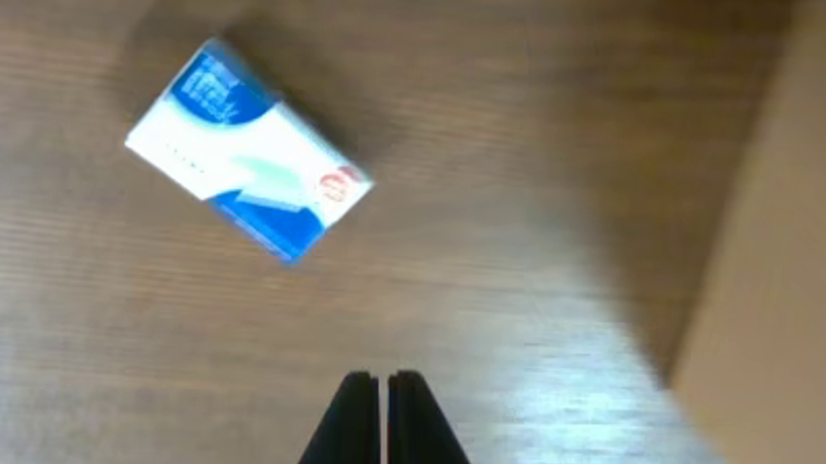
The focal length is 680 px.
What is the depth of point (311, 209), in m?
0.17
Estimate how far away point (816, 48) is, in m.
0.18
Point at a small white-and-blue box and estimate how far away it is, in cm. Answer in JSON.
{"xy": [227, 140], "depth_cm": 15.9}
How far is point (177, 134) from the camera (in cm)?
15.8
